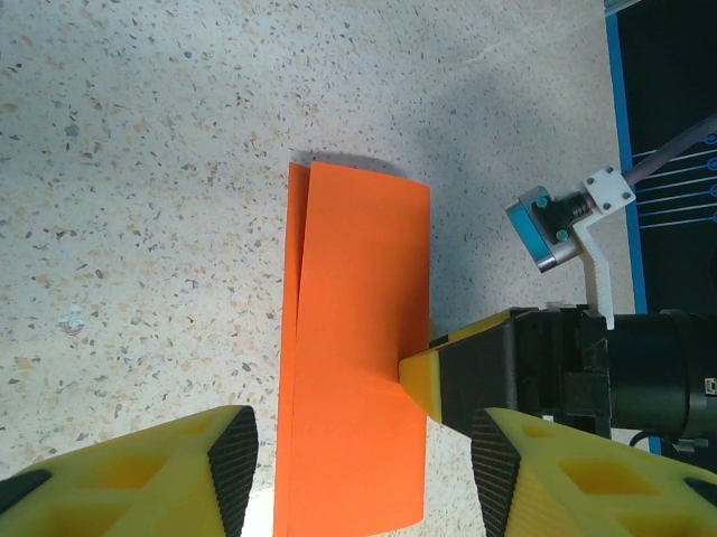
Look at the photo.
How far from the tips of my gripper is the orange paper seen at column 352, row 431? In millimeters, please.

146 mm.

